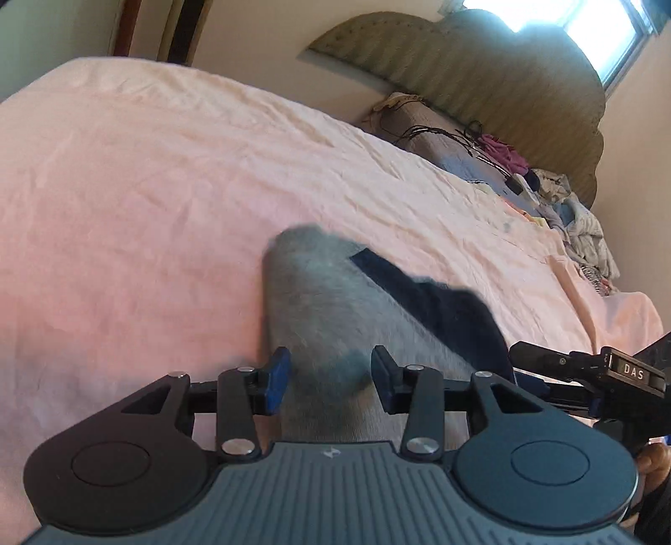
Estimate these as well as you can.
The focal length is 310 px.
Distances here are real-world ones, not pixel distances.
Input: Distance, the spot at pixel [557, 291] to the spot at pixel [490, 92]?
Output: 1056 mm
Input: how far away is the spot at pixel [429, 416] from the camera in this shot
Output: 72 mm
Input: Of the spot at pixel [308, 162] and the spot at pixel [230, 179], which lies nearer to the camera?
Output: the spot at pixel [230, 179]
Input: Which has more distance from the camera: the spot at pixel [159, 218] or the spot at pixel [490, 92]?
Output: the spot at pixel [490, 92]
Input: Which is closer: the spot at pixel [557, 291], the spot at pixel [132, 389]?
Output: the spot at pixel [132, 389]
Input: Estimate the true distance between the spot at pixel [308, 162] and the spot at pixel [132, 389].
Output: 292 mm
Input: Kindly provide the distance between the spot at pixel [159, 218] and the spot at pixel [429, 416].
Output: 220 mm
